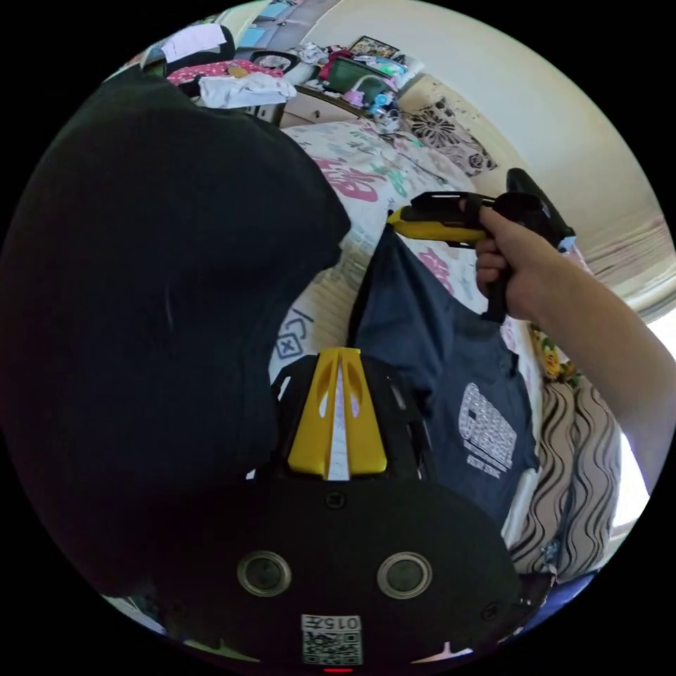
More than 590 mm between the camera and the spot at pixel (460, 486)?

no

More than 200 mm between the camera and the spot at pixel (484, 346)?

yes

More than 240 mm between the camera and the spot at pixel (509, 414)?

yes

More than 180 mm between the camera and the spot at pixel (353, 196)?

yes

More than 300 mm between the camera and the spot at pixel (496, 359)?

yes

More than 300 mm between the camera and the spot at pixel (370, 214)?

yes

